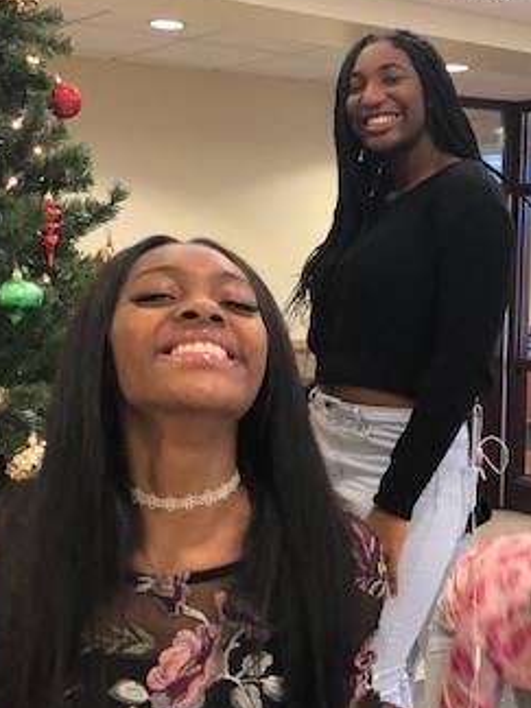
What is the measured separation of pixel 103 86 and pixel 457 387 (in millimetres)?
4551

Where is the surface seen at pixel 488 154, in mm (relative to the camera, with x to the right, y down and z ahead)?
(1563, -1403, 7188)

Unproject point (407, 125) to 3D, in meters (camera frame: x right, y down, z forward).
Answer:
(0.23, -0.37, 1.67)

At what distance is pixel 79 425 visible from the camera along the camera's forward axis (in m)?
1.04

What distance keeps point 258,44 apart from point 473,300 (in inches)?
151

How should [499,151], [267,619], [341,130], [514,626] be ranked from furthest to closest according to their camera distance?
[499,151], [341,130], [514,626], [267,619]

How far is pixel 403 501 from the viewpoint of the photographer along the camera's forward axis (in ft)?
5.17

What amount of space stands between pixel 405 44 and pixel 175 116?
4387mm

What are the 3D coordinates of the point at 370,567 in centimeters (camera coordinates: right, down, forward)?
(12, 23, 114)

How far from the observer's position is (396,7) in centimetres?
354

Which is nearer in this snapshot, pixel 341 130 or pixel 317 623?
pixel 317 623

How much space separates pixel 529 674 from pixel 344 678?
0.51 m

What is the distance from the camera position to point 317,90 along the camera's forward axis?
634cm

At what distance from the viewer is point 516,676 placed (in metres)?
1.48

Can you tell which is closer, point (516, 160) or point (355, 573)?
point (355, 573)

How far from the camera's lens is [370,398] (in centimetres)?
168

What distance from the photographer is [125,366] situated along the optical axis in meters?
1.03

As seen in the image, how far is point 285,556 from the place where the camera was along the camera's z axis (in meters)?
1.06

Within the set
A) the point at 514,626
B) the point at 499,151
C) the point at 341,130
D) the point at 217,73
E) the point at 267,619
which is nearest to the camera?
the point at 267,619

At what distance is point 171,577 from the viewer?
1035mm

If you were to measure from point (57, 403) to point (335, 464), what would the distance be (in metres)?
0.74

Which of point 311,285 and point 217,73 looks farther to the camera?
point 217,73

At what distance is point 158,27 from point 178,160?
51.8 inches
